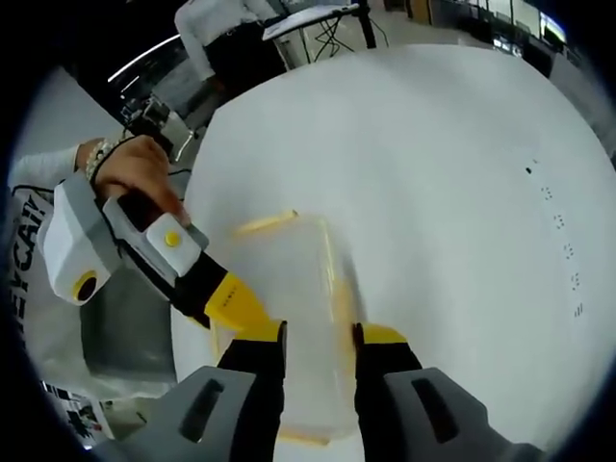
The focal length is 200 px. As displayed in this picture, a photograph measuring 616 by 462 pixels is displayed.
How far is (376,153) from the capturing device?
0.241 metres

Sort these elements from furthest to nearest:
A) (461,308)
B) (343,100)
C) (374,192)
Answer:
(343,100)
(374,192)
(461,308)

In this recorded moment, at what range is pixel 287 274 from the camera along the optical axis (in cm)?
22.2

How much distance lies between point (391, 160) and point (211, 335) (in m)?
0.328

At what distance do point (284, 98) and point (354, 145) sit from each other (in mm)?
246

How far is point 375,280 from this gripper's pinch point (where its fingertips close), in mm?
78

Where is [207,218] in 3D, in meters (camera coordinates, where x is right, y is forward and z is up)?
(-0.182, 0.307, 0.025)

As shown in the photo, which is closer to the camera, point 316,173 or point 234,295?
point 234,295

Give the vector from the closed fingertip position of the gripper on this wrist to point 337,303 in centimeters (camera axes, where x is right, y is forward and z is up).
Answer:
(1.0, 6.5, -1.4)

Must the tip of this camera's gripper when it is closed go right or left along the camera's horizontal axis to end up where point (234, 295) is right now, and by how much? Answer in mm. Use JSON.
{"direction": "left", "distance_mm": 56}

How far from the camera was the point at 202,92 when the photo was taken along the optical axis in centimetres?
118.9

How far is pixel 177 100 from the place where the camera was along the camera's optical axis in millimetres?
1116

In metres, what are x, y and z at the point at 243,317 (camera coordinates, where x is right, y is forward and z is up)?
(-0.041, 0.104, -0.048)

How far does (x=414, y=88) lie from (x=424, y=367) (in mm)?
418

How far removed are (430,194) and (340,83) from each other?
0.310m

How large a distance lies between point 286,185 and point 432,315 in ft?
0.772

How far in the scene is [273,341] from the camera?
0.271 feet

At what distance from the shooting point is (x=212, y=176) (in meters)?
0.349

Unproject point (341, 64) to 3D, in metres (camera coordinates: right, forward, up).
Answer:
(0.062, 0.374, 0.418)

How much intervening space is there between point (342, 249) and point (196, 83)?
1.825 m

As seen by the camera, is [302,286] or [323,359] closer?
[323,359]

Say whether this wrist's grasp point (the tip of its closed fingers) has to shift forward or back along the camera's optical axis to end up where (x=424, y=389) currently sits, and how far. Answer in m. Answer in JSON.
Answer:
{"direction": "back", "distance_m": 0.083}

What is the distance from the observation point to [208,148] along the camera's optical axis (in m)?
0.407

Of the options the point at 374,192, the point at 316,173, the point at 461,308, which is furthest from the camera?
the point at 316,173

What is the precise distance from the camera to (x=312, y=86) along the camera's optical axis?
1.189 feet

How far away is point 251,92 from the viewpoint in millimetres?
459

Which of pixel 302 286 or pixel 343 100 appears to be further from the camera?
pixel 343 100
